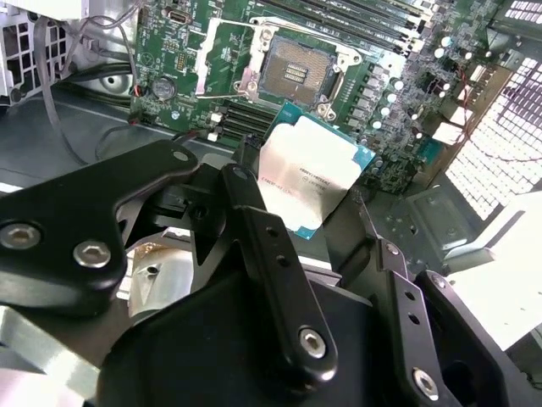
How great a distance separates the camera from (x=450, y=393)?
6.9 cm

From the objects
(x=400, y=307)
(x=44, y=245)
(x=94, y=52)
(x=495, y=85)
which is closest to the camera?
(x=44, y=245)

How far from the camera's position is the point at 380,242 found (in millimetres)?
123

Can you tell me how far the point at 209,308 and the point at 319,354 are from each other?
0.078ft

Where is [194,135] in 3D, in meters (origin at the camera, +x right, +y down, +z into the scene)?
(-0.072, -0.062, 0.321)

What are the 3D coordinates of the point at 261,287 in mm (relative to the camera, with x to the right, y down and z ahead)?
(-2, 19, 74)

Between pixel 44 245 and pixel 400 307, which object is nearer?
pixel 44 245

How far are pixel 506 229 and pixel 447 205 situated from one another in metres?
0.058

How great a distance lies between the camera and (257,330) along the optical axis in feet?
0.228

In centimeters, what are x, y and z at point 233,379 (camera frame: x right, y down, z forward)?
(-0.6, 3.1, 5.9)

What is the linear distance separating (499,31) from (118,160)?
1.068 ft

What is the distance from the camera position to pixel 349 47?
0.955 ft

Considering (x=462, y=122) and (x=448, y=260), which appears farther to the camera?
(x=462, y=122)

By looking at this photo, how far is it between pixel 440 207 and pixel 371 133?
9.9 cm

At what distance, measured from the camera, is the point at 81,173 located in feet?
0.267

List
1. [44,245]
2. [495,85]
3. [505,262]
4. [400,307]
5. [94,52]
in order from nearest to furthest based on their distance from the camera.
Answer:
1. [44,245]
2. [400,307]
3. [505,262]
4. [495,85]
5. [94,52]

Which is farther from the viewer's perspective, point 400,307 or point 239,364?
point 400,307

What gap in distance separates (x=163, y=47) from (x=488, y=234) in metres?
0.303

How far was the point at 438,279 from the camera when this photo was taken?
11.9 cm

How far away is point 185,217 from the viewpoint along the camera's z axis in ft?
0.364

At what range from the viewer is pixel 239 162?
12.9 centimetres

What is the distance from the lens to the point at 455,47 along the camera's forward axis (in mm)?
289

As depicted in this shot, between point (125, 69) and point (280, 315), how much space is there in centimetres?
31.7
